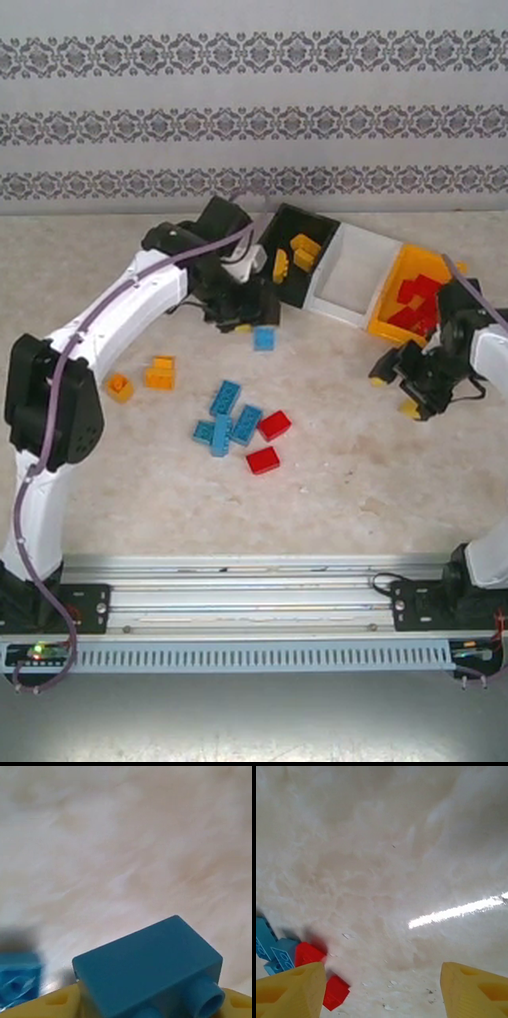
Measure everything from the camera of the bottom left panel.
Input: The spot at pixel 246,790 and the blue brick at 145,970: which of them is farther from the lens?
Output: spot at pixel 246,790
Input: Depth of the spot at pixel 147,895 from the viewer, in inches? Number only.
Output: 9.3
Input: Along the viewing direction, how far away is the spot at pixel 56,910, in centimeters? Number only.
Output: 21.3
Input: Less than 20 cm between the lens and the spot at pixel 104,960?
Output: yep
